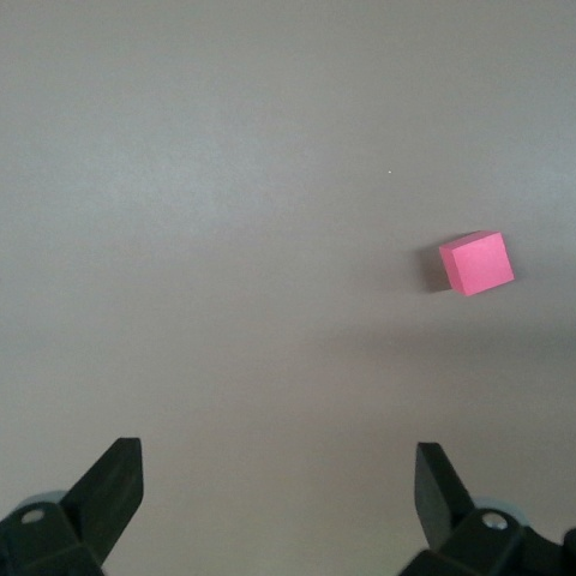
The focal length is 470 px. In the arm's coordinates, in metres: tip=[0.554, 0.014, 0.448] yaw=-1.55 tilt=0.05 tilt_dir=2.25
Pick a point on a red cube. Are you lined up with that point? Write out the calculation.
Red cube: pixel (475, 263)
Spot straight below the gripper: (313, 300)
Error right in the image ≈ 0.192 m
Error up in the image ≈ 0.049 m
Image right, in the arm's axes = (cos(yaw), sin(yaw)) = (cos(-1.55), sin(-1.55)) = (0.021, -1.000)
Image up, in the arm's axes = (-sin(yaw), cos(yaw)) = (1.000, 0.021)
Move = error right × image right + error up × image up = 0.192 × (0.021, -1.000) + 0.049 × (1.000, 0.021) = (0.053, -0.191) m
New position = tip + move = (0.554, 0.014) + (0.053, -0.191) = (0.607, -0.177) m
Length of the move = √(0.053² + (-0.191)²) = 0.198 m
Lined up (within 0.02 m)? 0.198 ≥ 0.02, so no
